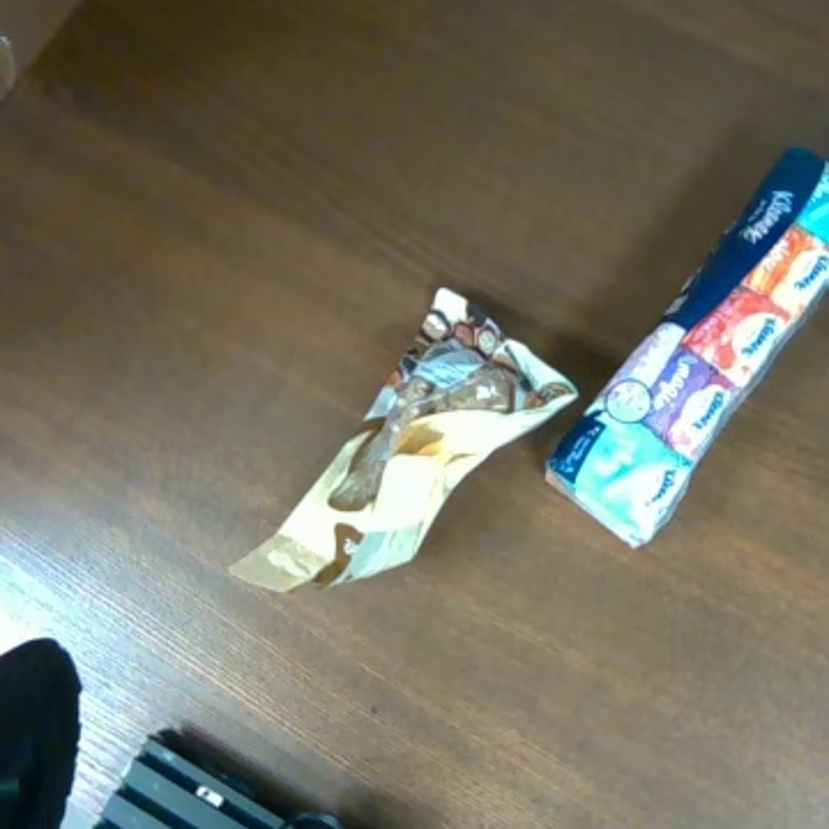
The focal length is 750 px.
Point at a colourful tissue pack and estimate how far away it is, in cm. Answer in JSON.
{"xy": [636, 445], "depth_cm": 42.1}
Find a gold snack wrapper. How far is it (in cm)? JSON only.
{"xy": [473, 392], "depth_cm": 43.6}
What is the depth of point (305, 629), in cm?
45.6
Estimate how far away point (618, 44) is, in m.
0.559
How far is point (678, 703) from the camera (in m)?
0.445
